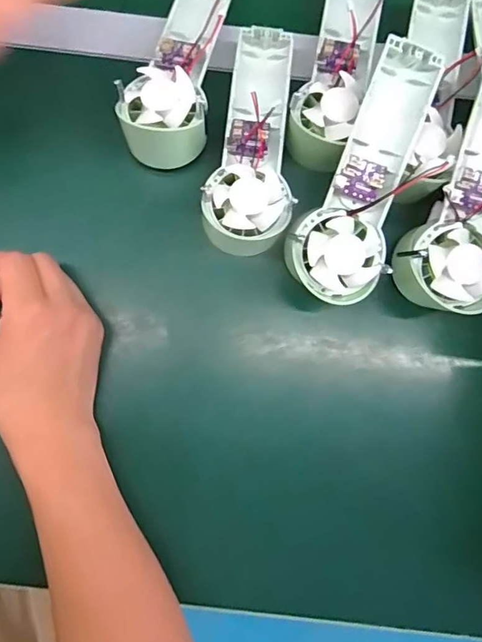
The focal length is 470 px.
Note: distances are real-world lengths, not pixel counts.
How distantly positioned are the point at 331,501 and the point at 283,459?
66 mm

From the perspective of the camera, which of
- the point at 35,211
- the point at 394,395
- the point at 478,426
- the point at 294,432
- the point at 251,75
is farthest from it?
the point at 294,432

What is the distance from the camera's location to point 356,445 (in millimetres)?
517

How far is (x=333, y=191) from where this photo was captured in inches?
12.19

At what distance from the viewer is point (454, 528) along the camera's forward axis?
44.2 cm

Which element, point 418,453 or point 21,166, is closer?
point 21,166

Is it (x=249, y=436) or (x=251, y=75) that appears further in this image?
(x=249, y=436)

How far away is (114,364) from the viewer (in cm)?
58.3

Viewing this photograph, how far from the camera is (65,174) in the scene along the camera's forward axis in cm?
37.1

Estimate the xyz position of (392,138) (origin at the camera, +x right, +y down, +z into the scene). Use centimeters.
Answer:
(10.1, -12.4, 31.5)

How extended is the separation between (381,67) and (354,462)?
1.245ft

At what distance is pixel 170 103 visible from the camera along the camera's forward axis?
0.30m

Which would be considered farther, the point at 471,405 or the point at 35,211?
the point at 471,405

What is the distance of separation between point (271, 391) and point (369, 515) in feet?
0.52

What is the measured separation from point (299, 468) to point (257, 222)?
326mm

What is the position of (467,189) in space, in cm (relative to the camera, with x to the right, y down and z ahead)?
(14.7, -8.7, 31.1)

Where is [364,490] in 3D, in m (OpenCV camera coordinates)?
(0.123, 0.169, 0.502)

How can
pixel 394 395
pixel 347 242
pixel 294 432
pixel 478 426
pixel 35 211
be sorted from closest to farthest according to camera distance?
pixel 347 242
pixel 35 211
pixel 478 426
pixel 394 395
pixel 294 432

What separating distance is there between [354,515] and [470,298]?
0.920ft

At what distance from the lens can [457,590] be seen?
0.42 meters

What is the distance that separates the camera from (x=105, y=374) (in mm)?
583

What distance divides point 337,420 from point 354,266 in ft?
0.88

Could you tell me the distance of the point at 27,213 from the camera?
381 millimetres
